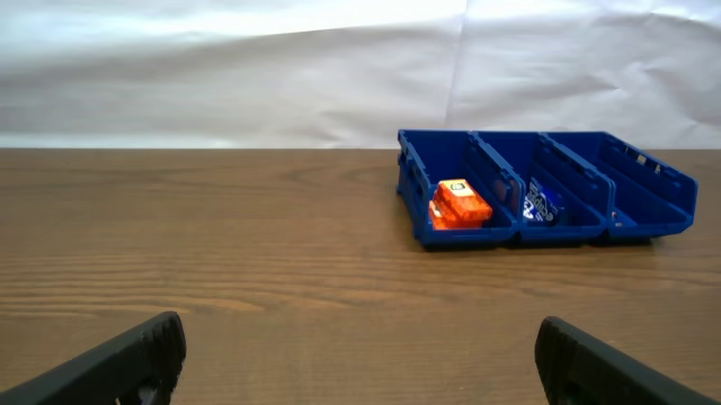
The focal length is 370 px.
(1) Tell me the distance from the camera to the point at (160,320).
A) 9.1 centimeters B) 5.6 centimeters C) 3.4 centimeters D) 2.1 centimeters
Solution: A
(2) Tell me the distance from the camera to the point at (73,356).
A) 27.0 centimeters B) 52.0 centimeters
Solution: A
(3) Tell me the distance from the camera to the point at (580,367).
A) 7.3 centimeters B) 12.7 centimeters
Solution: A
